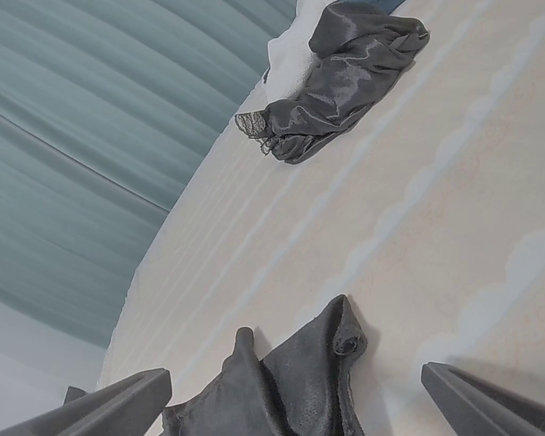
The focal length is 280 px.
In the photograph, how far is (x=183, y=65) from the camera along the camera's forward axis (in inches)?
55.28

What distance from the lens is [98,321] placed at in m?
2.07

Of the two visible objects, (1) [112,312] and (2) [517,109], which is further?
(1) [112,312]

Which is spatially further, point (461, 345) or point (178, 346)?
point (178, 346)

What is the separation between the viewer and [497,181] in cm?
10.7

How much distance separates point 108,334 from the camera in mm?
2157

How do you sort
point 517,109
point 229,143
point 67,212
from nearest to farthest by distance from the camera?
1. point 517,109
2. point 229,143
3. point 67,212

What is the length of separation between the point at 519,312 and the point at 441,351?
0.04m

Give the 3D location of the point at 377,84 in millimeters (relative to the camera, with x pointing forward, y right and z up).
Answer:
(223, 92, 120)

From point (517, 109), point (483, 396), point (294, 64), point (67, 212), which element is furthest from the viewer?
point (67, 212)

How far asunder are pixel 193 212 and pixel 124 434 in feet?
2.33

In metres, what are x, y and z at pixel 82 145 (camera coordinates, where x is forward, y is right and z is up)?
(1.480, -1.165, 0.449)

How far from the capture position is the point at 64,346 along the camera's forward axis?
1934 mm

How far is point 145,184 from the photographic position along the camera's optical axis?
1.66 metres

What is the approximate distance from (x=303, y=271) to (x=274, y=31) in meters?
1.63

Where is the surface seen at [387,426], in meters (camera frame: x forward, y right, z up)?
(0.092, 0.048, -0.088)

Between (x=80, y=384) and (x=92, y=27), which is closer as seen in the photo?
(x=92, y=27)

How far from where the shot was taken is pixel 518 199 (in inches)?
3.70

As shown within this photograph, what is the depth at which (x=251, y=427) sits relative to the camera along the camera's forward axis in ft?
0.47

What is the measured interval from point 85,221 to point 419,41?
2.04 meters

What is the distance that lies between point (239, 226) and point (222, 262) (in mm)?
52

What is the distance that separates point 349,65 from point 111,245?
201.0 cm

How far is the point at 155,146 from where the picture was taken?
1.57 metres
